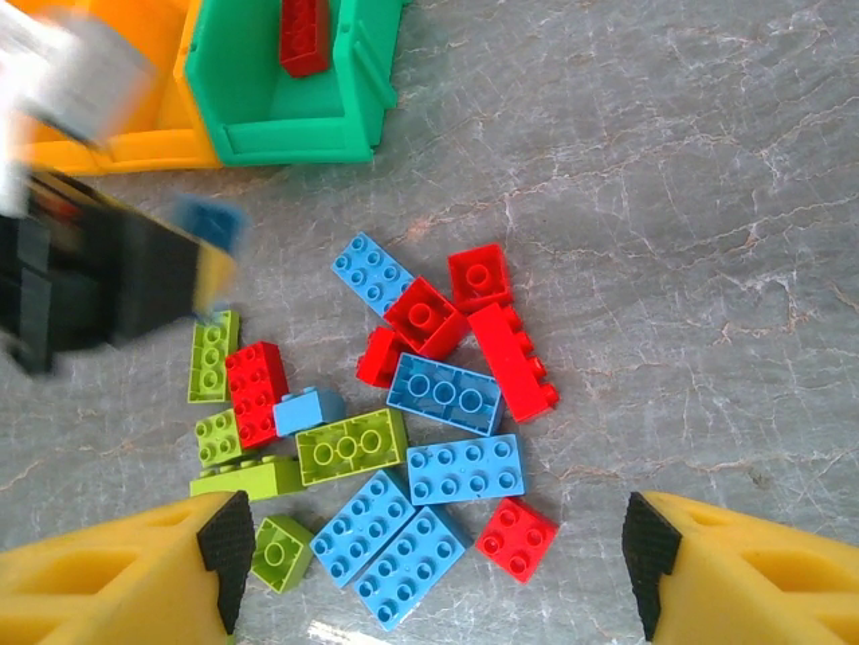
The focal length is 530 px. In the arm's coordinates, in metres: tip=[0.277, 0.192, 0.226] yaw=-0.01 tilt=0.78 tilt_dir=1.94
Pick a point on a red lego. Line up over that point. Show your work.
Red lego: pixel (305, 34)
Going straight down, the gripper lands at: (571, 474)
Offset right in the picture ≈ -0.169 m
Offset up in the picture ≈ 0.316 m
Picture right, in the arm's axes = (cos(yaw), sin(yaw)) = (cos(-0.01), sin(-0.01)) = (1.000, -0.010)
Picture up, in the arm's axes = (-sin(yaw), cos(yaw)) = (0.010, 1.000)
Move = offset right × picture right + offset up × picture up = -0.169 × (1.000, -0.010) + 0.316 × (0.010, 1.000) = (-0.166, 0.318) m
Target = tip + move = (0.277, 0.192) + (-0.166, 0.318) = (0.111, 0.510) m
Distance to move = √((-0.166)² + 0.318²) = 0.359 m
Lined up to begin with (within 0.02 m)? 0.359 ≥ 0.02, so no
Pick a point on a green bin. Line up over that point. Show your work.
Green bin: pixel (289, 135)
Going straight down, the gripper lands at: (571, 474)
Offset right in the picture ≈ -0.162 m
Offset up in the picture ≈ 0.216 m
Picture right, in the arm's axes = (cos(yaw), sin(yaw)) = (cos(-0.01), sin(-0.01)) = (1.000, -0.010)
Picture up, in the arm's axes = (-sin(yaw), cos(yaw)) = (0.010, 1.000)
Move = offset right × picture right + offset up × picture up = -0.162 × (1.000, -0.010) + 0.216 × (0.010, 1.000) = (-0.160, 0.218) m
Target = tip + move = (0.277, 0.192) + (-0.160, 0.218) = (0.117, 0.410) m
Distance to move = √((-0.160)² + 0.218²) = 0.270 m
Lined up to begin with (within 0.02 m)? 0.270 ≥ 0.02, so no
